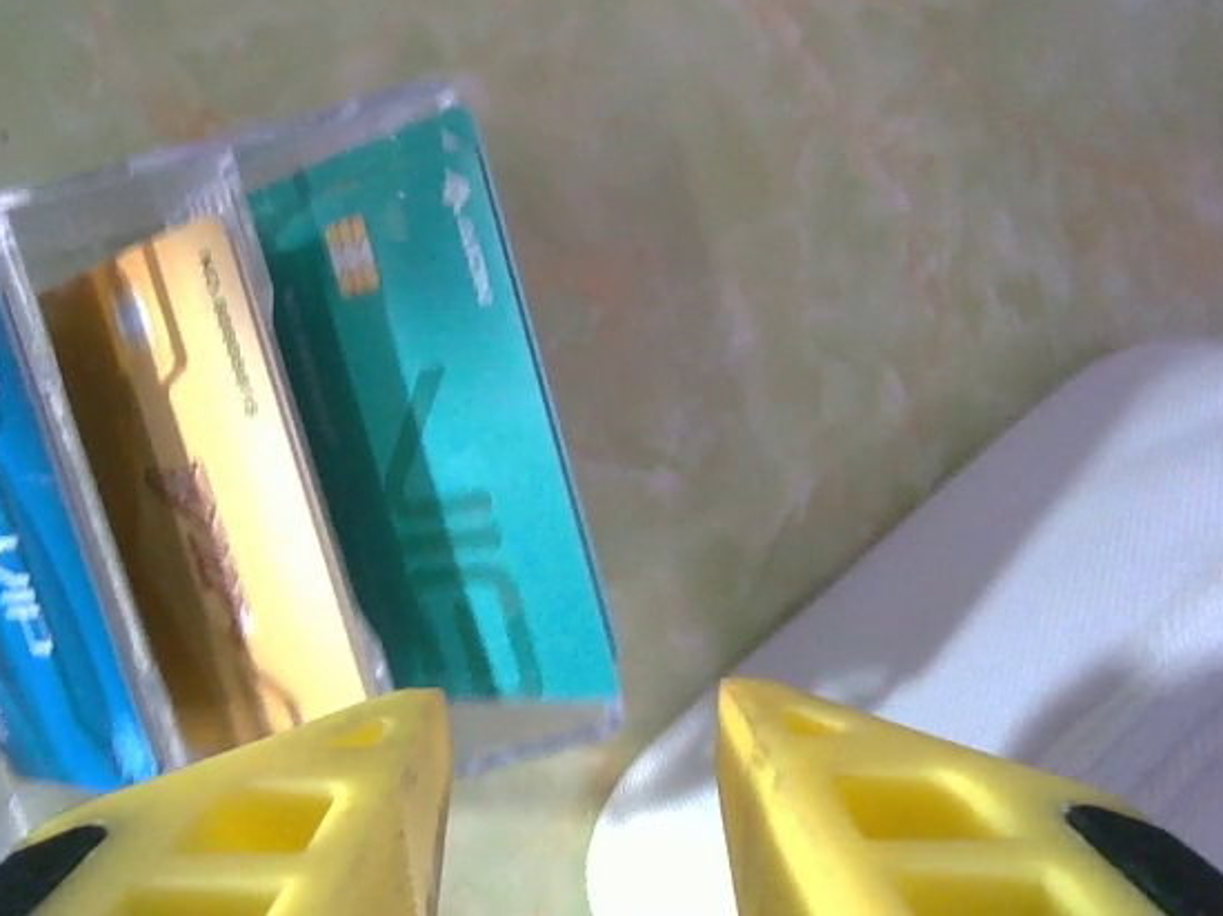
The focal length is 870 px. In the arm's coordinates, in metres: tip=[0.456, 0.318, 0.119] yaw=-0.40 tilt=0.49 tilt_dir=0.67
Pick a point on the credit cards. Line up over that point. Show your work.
Credit cards: at (439, 430)
Going straight down, the gripper lands at: (519, 631)
Gap right in the picture ≈ -0.010 m
Gap up in the picture ≈ 0.031 m
Picture right, in the arm's axes = (cos(yaw), sin(yaw)) = (cos(-0.40), sin(-0.40)) = (0.921, -0.389)
Picture up, in the arm's axes = (-sin(yaw), cos(yaw)) = (0.389, 0.921)
Move = gap right × picture right + gap up × picture up = -0.010 × (0.921, -0.389) + 0.031 × (0.389, 0.921) = (0.003, 0.032) m
Goal = tip + move = (0.456, 0.318) + (0.003, 0.032) = (0.459, 0.350) m
Length of the move = √(0.003² + 0.032²) = 0.032 m
Lined up before the move (within 0.02 m)? 0.032 ≥ 0.02, so no
